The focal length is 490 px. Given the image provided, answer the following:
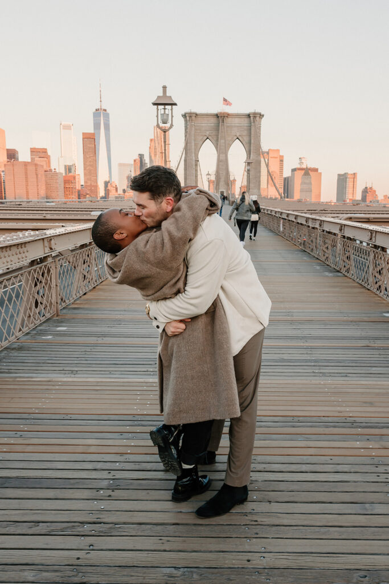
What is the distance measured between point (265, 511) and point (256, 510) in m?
0.04

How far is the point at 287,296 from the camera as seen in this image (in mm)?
6621

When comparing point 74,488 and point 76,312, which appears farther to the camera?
point 76,312

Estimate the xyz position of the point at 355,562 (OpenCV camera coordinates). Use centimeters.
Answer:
(58, 98, 176)

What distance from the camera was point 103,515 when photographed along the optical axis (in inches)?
79.7

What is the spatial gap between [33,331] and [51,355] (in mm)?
840

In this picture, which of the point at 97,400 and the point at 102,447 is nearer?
the point at 102,447

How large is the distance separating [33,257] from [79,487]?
12.1 feet

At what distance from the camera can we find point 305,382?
3510 mm

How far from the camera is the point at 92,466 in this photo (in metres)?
2.41

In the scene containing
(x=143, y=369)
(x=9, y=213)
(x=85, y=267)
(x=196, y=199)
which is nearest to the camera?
(x=196, y=199)

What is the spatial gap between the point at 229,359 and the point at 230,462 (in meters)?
0.51

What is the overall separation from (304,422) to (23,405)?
1751mm

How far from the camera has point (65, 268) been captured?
6.45m

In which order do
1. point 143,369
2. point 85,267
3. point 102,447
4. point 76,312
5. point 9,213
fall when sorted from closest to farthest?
1. point 102,447
2. point 143,369
3. point 76,312
4. point 85,267
5. point 9,213

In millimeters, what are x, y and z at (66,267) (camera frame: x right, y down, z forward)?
(-1767, -342, 6727)

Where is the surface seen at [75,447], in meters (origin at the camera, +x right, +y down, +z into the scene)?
(-0.63, 0.82, 2.57)

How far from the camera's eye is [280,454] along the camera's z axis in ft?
8.25

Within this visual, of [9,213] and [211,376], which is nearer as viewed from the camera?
[211,376]

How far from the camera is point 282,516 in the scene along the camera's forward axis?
202 centimetres

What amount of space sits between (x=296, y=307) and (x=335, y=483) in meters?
3.88

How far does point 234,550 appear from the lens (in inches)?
72.1

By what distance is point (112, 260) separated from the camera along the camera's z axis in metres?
1.77
